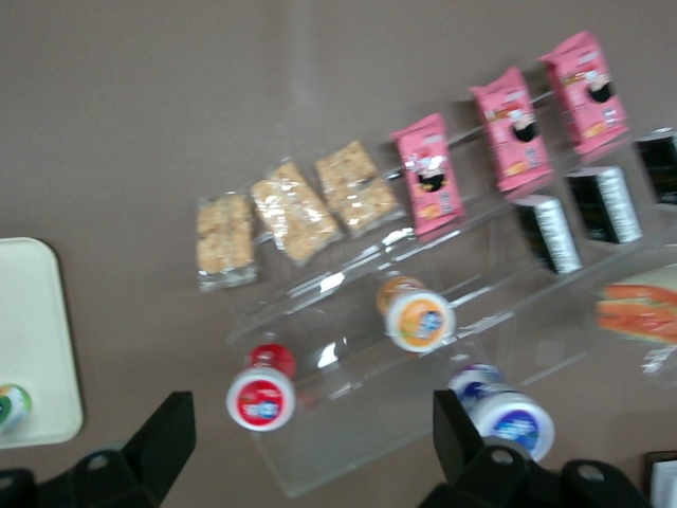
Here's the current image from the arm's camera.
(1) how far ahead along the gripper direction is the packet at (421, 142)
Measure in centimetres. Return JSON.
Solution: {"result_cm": 30.8}
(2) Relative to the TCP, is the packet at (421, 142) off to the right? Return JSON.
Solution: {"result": true}
